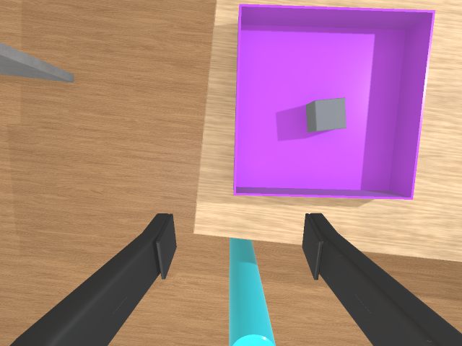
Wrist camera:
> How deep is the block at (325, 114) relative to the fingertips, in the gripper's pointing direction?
Something like 10.7 inches.
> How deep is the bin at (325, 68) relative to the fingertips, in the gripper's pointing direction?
Something like 13.3 inches.
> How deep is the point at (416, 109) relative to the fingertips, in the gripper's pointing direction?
Something like 11.0 inches.
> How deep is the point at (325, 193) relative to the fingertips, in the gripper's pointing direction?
Something like 9.7 inches.
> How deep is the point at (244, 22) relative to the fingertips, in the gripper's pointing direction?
Something like 13.5 inches.
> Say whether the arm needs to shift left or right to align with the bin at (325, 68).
My answer: right.
